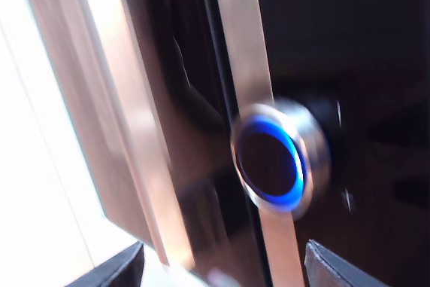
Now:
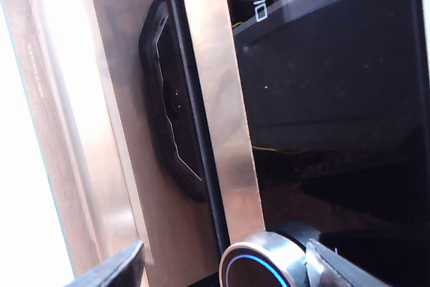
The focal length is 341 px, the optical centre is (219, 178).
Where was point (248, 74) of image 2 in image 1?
out of view
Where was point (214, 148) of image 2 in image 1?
[226, 30]
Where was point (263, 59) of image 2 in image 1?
out of view
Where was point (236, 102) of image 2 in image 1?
out of view
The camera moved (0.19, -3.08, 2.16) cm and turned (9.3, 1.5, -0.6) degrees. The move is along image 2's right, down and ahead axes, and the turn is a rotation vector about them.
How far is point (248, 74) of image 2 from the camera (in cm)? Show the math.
In image 1: out of view, so can't triangulate
Estimated depth ≈ 13.3 cm
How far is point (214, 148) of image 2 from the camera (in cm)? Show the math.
In image 1: (226, 30)
Lens distortion: small
Corrected for the turn = (226, 30) rotated by (-9.3, -1.5, 0.6) degrees = (218, 92)
Shift in y = 92 − 148 = -56 px
Pixels from centre = 92 − 178 = -86 px
Depth = (focal length × move down − pixels from centre × move ahead) / shift = (341 × (-3.08) − (-86) × 2.16) / (-56) = (-1050.28 − (-185.76)) / (-56) = -864.52 / (-56) = 15.4 cm
